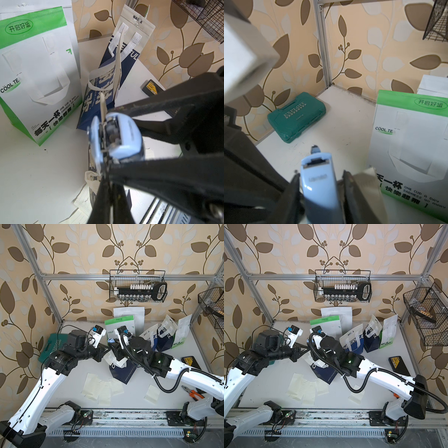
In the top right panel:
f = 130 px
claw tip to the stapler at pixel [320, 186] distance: 1.1 cm
